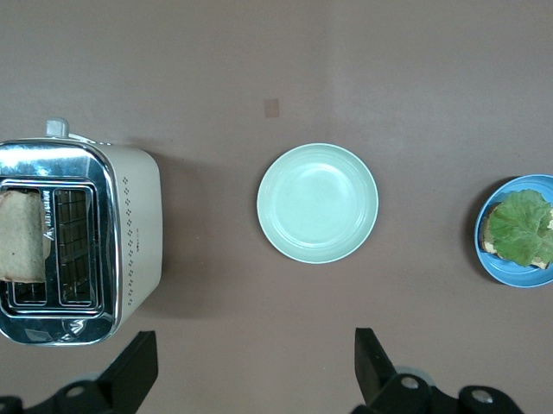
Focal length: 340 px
<question>Which edge of the image, right or left, is the gripper closer to than the toaster at column 98, row 189 is?</question>
<answer>right</answer>
<question>In an upside-down mirrored copy of this picture, flipped only top to bottom, which half holds the toaster at column 98, row 189: left or right?</question>
<answer>left</answer>
